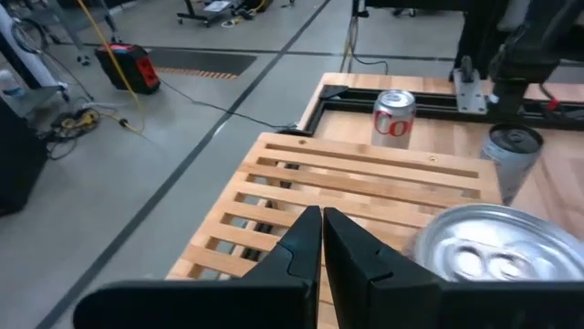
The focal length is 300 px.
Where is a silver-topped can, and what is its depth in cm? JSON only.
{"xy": [394, 108], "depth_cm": 45.9}
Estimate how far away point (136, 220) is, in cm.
163.5
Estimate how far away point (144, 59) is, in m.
2.534
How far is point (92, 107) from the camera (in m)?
2.630
